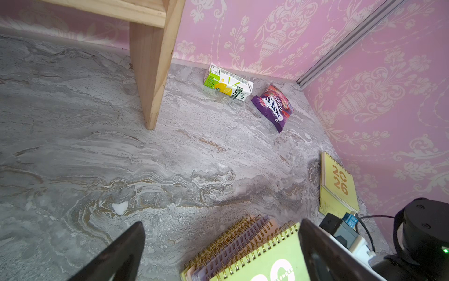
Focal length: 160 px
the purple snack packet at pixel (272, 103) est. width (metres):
0.114
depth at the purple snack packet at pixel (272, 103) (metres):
0.493
